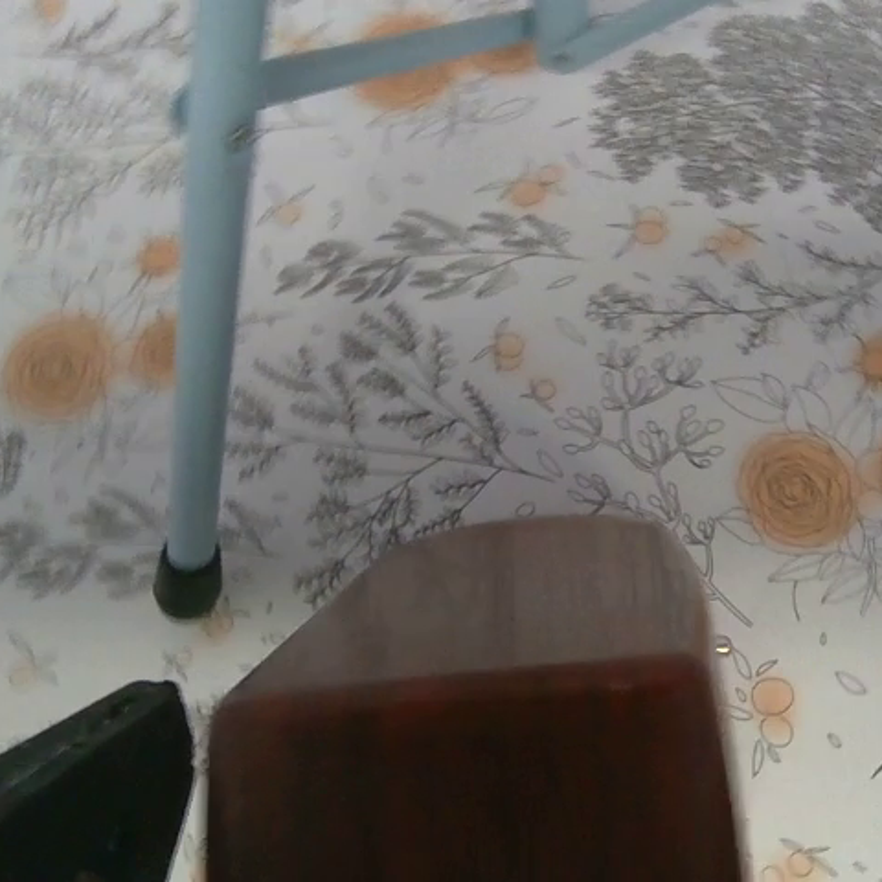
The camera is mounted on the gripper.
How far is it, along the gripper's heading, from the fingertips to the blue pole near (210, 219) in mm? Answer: About 92 mm, forward only.
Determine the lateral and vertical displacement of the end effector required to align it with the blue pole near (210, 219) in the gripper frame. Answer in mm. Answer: Translate 69 mm left and 44 mm up.
